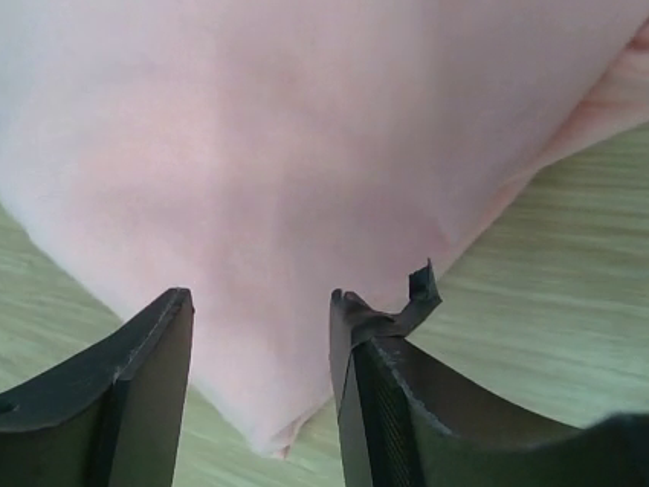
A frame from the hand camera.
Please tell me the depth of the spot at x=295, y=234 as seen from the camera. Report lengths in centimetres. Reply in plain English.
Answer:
The spot at x=295, y=234 lies at roughly 19.0 cm from the camera.
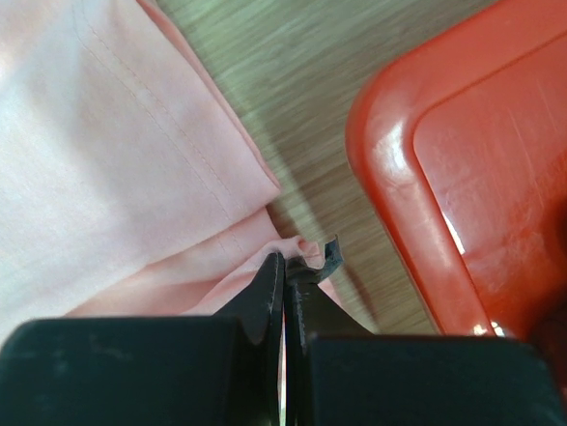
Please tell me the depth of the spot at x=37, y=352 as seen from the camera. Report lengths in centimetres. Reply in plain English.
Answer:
The spot at x=37, y=352 lies at roughly 3.3 cm from the camera.
